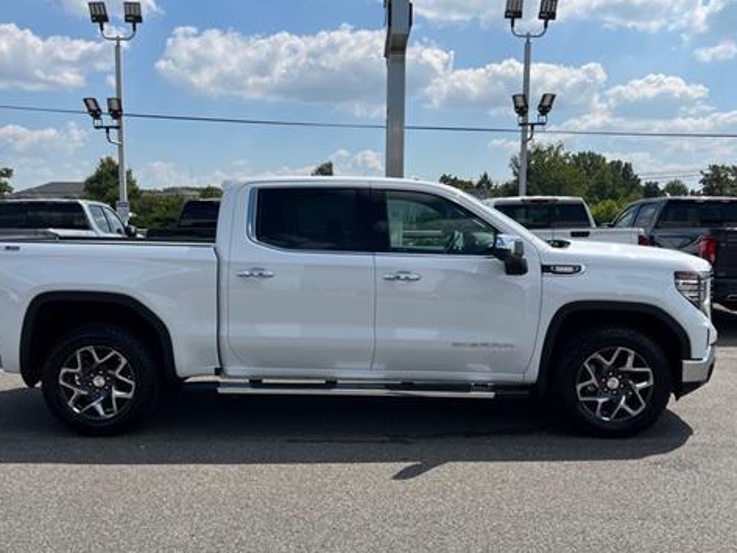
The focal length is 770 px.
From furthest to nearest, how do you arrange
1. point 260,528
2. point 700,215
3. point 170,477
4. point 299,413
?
1. point 700,215
2. point 299,413
3. point 170,477
4. point 260,528

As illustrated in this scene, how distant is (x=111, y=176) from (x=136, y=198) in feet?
17.9

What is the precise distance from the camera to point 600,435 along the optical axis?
18.9ft

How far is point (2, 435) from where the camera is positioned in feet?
18.8

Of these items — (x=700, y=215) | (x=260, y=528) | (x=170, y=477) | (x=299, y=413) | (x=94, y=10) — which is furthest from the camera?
(x=94, y=10)

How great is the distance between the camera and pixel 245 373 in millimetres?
5732

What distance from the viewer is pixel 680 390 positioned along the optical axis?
230 inches

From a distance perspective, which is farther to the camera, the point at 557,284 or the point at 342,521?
the point at 557,284

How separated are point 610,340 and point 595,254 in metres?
0.63

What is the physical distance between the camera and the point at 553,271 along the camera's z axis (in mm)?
5636

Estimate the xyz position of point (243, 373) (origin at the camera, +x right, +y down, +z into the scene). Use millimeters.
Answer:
(-934, 724, 5731)

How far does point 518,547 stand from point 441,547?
15.1 inches

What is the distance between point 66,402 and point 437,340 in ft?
9.13

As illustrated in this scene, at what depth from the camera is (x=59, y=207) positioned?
13073 mm

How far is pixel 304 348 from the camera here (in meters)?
5.64

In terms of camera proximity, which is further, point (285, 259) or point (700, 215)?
point (700, 215)

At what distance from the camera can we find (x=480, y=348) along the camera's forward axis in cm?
564

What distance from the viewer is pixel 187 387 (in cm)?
583

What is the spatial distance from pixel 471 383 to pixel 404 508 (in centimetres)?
153

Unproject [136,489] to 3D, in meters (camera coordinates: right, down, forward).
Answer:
(-1.42, 1.31, 4.64)

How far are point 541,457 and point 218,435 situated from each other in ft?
7.79

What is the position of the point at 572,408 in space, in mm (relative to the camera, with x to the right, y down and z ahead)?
(1501, 976, 5714)
